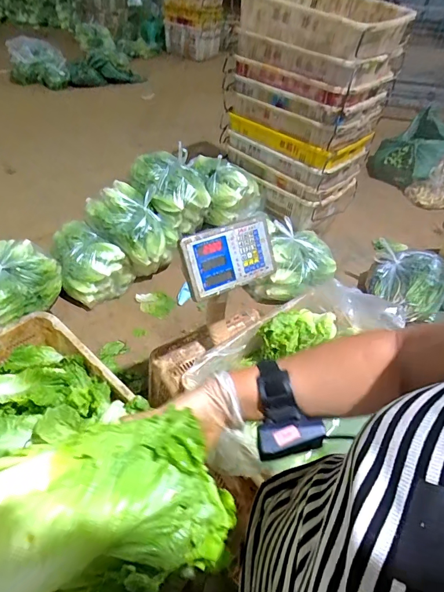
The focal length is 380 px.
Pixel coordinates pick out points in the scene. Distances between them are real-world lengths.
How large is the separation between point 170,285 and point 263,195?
688 mm

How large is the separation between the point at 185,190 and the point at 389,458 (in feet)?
5.352

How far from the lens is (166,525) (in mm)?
286

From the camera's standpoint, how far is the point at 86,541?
0.248 m

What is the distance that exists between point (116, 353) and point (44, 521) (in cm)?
136.8

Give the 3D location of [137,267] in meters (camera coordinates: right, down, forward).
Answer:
(-0.398, -0.134, 1.783)

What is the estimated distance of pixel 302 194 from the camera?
191.5 centimetres

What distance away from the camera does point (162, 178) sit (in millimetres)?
1750

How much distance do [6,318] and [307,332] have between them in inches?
47.72

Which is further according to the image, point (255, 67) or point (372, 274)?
point (372, 274)

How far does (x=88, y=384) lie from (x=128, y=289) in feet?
2.411

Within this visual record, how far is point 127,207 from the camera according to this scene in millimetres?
1684

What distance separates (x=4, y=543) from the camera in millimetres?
224

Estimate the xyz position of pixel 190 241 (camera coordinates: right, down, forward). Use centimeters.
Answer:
(-6.9, -11.9, 83.4)

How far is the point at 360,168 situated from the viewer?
6.592 ft

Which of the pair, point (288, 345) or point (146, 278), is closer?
point (288, 345)

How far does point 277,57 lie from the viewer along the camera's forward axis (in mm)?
1568

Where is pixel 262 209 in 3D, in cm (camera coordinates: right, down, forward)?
(22.1, -47.3, 208.9)

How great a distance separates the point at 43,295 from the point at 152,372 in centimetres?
77.6

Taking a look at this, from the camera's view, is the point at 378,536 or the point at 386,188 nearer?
the point at 378,536

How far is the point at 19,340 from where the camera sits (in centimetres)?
124.1

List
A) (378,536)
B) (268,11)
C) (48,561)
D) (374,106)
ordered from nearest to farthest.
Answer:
(378,536)
(48,561)
(268,11)
(374,106)

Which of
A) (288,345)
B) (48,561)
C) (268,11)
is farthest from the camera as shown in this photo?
(268,11)
